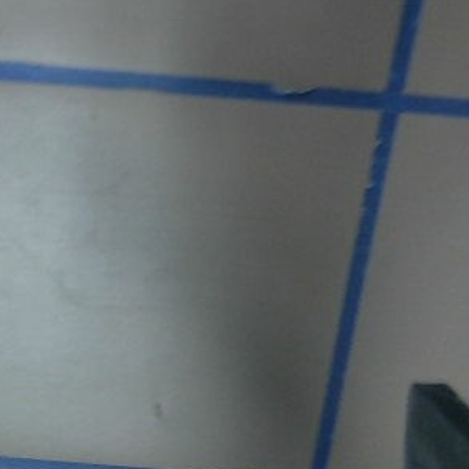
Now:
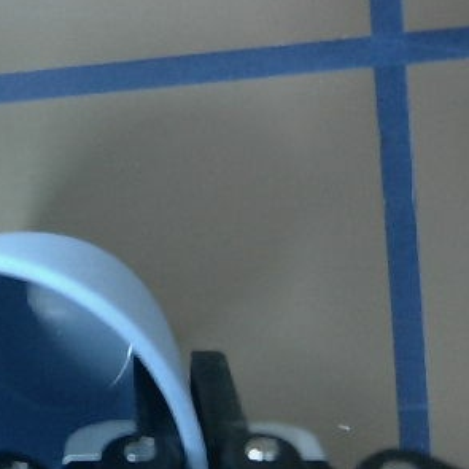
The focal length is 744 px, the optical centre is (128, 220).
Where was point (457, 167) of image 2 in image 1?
out of view
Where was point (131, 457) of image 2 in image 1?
on the gripper
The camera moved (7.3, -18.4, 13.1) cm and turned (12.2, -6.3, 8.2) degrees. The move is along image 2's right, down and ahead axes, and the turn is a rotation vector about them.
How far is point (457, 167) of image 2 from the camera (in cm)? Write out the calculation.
In image 1: out of view, so can't triangulate
Estimated depth ≈ 23.2 cm
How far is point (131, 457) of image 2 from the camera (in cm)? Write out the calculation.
In image 1: it moves with the camera, so can't triangulate
Estimated depth ≈ 11.5 cm
